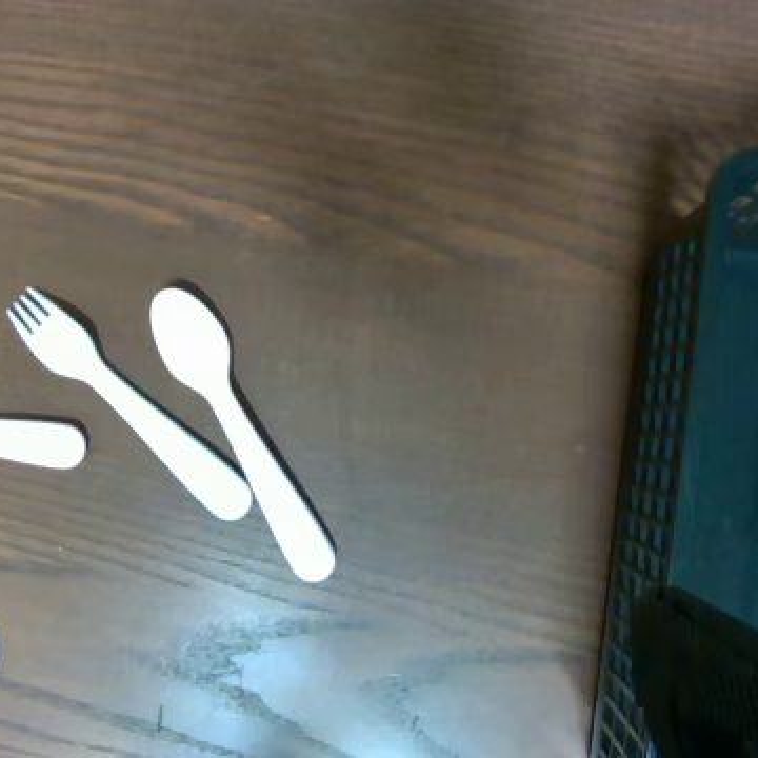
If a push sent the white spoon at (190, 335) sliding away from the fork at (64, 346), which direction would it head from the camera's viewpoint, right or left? right
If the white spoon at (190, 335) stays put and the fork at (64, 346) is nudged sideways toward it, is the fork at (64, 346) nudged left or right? right
